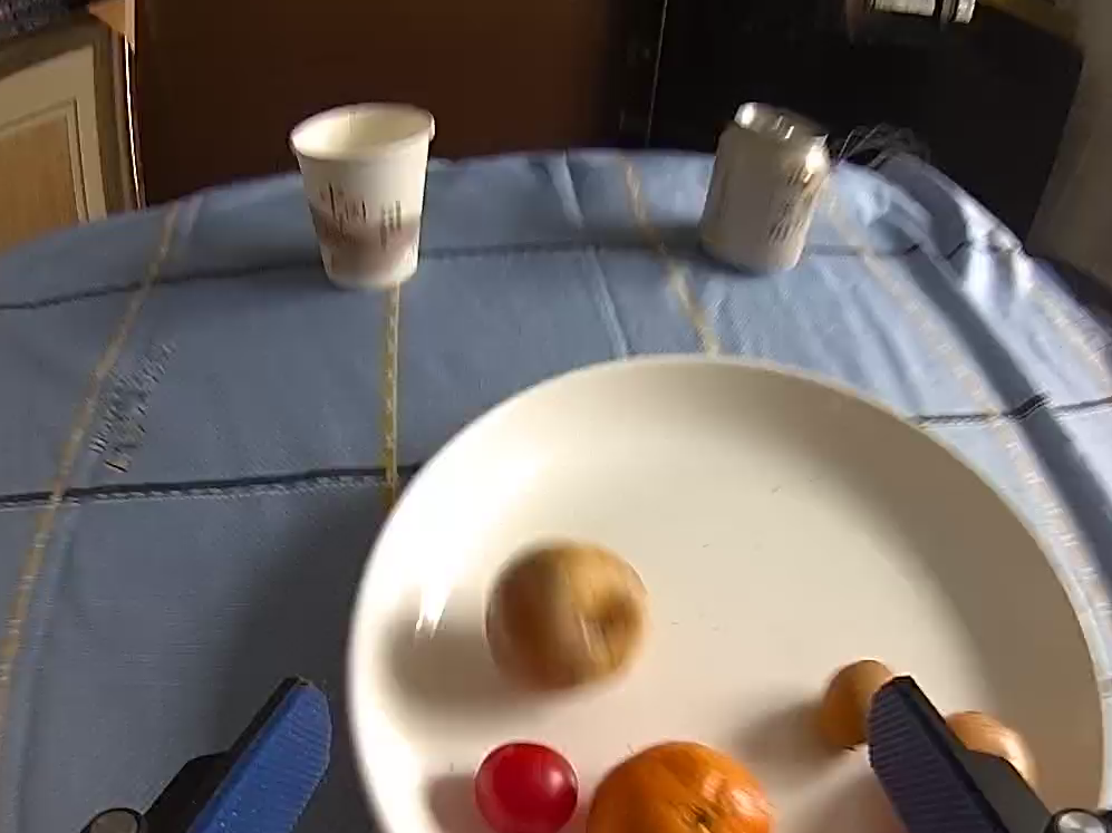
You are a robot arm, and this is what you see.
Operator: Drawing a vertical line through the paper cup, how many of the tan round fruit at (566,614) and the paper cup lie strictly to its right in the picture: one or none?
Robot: one
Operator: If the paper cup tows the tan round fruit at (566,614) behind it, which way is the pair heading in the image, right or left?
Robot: left
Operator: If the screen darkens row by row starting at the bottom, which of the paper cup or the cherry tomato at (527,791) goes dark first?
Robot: the cherry tomato
